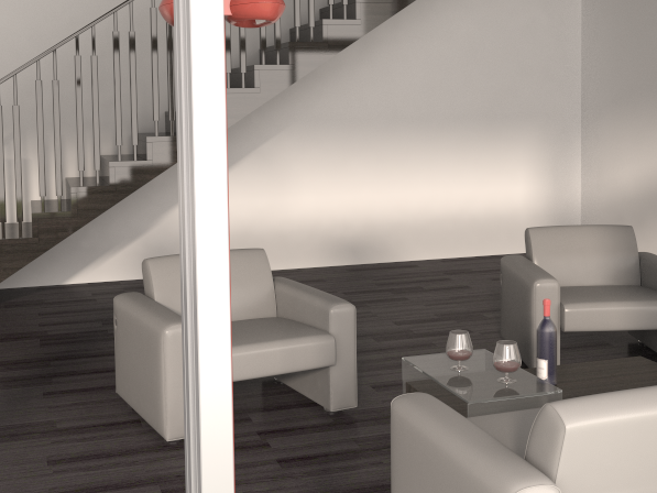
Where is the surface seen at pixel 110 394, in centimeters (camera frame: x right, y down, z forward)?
(-111, 75, 508)

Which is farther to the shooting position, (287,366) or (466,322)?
(466,322)

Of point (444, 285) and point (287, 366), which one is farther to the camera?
point (444, 285)

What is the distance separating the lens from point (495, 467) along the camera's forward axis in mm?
2527

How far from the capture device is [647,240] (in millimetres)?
8505

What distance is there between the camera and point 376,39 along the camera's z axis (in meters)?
8.66

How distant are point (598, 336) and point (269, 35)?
396cm

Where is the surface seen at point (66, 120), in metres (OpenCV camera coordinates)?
(-2.15, -1.03, 7.98)

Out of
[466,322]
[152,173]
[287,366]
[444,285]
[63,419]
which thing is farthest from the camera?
[444,285]

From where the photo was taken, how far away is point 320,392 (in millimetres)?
4700

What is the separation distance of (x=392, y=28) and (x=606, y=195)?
2.55 meters

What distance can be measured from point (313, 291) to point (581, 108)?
5406 millimetres

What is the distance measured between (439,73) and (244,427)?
518 centimetres

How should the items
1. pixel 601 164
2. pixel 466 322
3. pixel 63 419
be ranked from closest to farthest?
pixel 63 419
pixel 466 322
pixel 601 164

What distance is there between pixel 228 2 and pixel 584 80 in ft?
23.6

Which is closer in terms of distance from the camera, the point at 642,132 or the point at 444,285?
the point at 444,285

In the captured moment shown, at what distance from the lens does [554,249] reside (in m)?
5.73

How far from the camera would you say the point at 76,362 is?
5705mm

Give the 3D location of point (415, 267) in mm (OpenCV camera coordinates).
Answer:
(770, 187, 8659)

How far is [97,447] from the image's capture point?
4.31 metres

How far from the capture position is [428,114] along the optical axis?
350 inches

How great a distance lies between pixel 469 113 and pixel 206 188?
25.2ft

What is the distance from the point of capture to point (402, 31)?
8720 millimetres
